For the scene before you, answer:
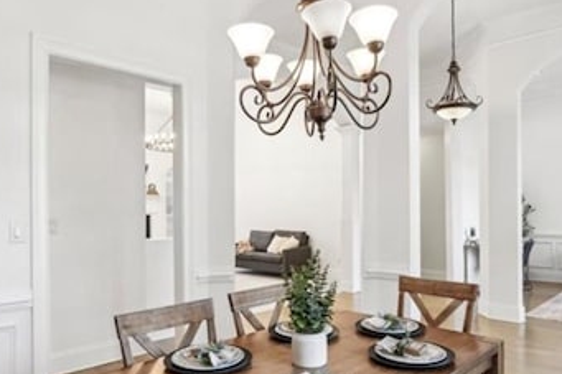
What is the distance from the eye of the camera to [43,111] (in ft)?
8.96

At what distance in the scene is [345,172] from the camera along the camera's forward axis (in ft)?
24.4

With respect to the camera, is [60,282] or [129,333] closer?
[129,333]

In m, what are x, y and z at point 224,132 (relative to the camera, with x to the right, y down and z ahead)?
(-0.42, -0.40, 3.53)

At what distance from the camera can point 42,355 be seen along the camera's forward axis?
266 cm

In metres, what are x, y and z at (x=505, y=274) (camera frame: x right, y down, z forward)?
(2.60, 1.02, 5.21)

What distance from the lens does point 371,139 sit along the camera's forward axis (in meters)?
3.47

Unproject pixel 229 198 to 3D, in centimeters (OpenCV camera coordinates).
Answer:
(-39, 10, 353)

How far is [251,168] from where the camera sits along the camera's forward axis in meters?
9.77

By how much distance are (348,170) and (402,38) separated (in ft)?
13.7

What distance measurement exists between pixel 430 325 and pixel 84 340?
282 cm

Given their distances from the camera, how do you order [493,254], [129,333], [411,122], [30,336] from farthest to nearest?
[493,254], [411,122], [30,336], [129,333]

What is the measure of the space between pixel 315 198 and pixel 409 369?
7098 millimetres

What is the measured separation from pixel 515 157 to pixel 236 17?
353cm

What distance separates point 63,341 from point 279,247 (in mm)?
5111

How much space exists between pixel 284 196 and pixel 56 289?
589cm

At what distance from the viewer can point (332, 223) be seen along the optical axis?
841cm

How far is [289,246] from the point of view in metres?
8.32

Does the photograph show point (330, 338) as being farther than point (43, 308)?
No

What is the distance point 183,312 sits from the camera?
2069 millimetres

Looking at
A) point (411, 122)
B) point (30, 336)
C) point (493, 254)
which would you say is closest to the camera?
point (30, 336)

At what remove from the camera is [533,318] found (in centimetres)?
529

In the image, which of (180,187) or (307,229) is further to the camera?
(307,229)
